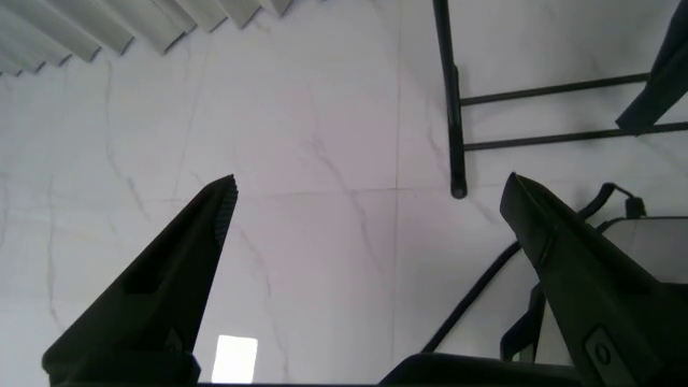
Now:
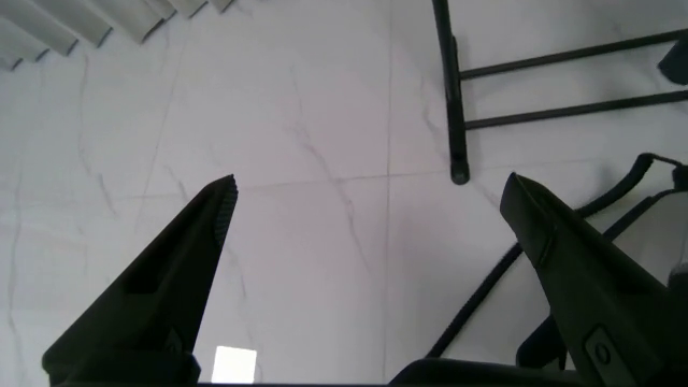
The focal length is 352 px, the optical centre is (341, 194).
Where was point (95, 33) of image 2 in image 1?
[118, 42]
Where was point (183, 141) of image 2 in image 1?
[208, 150]
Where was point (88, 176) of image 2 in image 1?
[118, 179]
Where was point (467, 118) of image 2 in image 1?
[465, 141]
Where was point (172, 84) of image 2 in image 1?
[195, 95]
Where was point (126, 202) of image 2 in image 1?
[155, 204]
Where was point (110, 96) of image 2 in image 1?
[135, 103]
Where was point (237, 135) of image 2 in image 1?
[258, 147]
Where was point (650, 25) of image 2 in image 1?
[622, 67]
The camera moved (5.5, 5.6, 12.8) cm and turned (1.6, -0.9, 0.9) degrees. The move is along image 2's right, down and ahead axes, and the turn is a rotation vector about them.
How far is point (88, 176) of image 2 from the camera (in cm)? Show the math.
In image 1: (118, 179)
Lens distortion: small
With the camera's turn undone = (118, 179) rotated by (-1.6, 0.9, -0.9) degrees = (126, 192)
Shift in x = 126 - 88 = 38 px
Pixels from centre = 126 - 341 = -215 px
Depth = (focal length · move right - pixels from centre · move ahead) / shift = (352 · 5.5 - (-215) · 12.8) / 38 = (1936 - (-2752)) / 38 = 4688 / 38 = 123.4 cm
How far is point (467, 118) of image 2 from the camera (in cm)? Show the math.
In image 1: (465, 141)
Lens distortion: small
With the camera's turn undone = (465, 141) rotated by (-1.6, 0.9, -0.9) degrees = (470, 149)
Shift in y = 149 - 118 = 31 px
Pixels from centre = 149 - 194 = -45 px
Depth = (focal length · move down - pixels from centre · move ahead) / shift = (352 · 5.6 - (-45) · 12.8) / 31 = (1971.2 - (-576)) / 31 = 2547.2 / 31 = 82.2 cm
